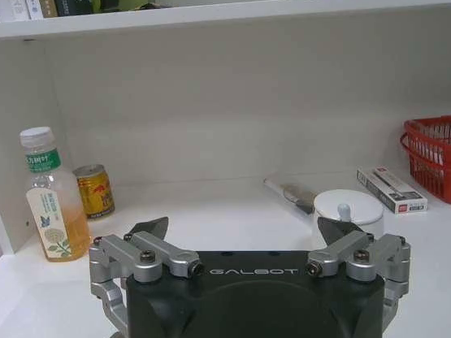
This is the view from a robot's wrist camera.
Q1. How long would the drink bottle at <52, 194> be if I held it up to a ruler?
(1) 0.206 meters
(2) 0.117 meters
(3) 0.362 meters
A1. 1

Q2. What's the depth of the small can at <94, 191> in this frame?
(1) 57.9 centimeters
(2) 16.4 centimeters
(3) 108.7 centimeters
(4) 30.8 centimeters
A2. 1

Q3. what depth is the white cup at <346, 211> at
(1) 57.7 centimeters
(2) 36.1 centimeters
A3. 2

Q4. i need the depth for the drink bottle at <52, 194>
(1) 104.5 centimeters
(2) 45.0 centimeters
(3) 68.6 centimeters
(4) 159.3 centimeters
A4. 2

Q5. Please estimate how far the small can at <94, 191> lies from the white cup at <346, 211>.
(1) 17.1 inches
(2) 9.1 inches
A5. 1

